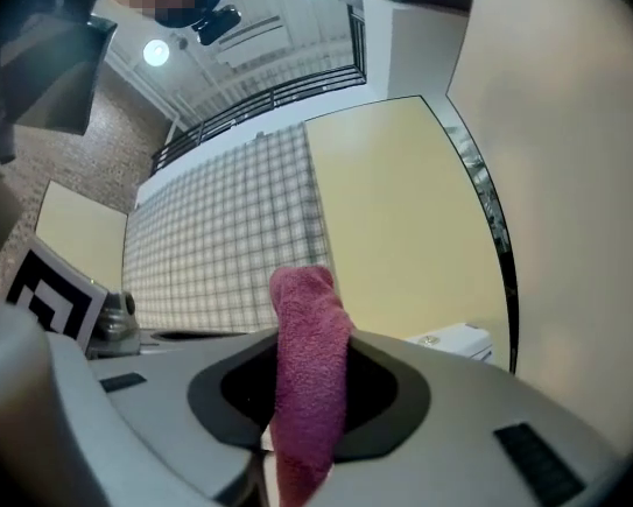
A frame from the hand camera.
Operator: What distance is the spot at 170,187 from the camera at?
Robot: 1001 millimeters
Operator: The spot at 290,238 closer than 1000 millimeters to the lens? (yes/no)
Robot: yes
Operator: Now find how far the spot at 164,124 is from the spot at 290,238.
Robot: 4697 millimeters
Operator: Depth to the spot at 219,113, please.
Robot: 2119 millimeters
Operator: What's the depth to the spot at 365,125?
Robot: 704 millimeters
